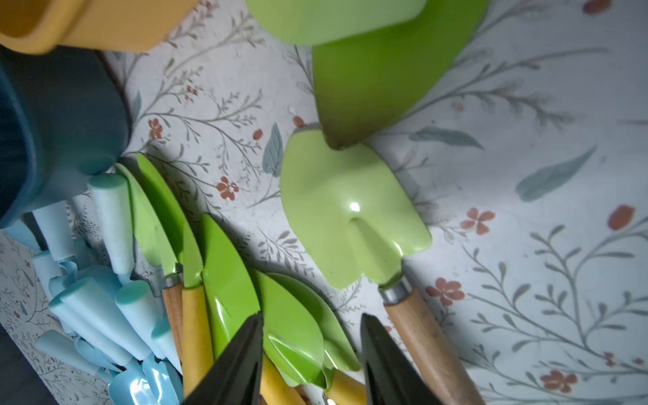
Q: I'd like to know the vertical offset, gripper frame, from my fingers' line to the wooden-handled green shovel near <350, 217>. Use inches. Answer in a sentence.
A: The vertical component of the wooden-handled green shovel near <350, 217>'s offset from the gripper axis, in the wrist image, is 0.5 in up.
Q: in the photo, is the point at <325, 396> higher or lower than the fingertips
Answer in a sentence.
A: In the photo, the point at <325, 396> appears lower than the fingertips.
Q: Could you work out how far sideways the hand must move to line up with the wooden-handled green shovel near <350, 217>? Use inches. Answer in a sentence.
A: The arm's lateral step to align the jaws with the wooden-handled green shovel near <350, 217> is 0.9 in to the right.
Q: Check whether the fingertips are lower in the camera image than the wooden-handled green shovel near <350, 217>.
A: Yes.
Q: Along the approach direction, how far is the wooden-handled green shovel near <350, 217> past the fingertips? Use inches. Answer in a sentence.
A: The approach-axis offset between the TCP and the wooden-handled green shovel near <350, 217> is 2.5 in.
